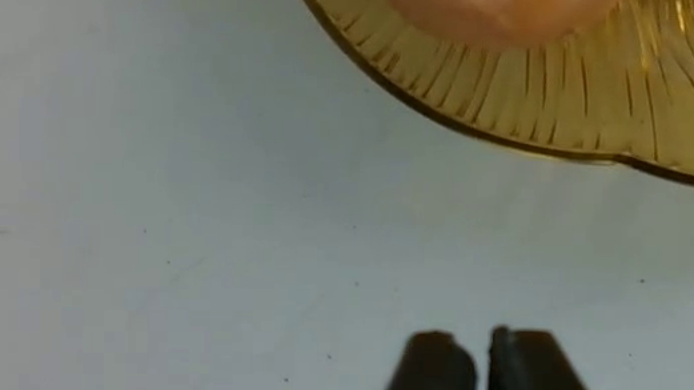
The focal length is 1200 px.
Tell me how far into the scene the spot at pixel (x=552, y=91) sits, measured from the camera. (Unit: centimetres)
around 26.1 cm
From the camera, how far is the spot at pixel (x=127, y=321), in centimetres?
around 34.0 cm
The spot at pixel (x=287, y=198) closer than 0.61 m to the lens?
yes
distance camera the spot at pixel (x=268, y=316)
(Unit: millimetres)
around 328 mm
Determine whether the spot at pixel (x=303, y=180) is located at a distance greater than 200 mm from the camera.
yes
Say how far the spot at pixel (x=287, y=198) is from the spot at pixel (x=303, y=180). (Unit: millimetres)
around 7 mm
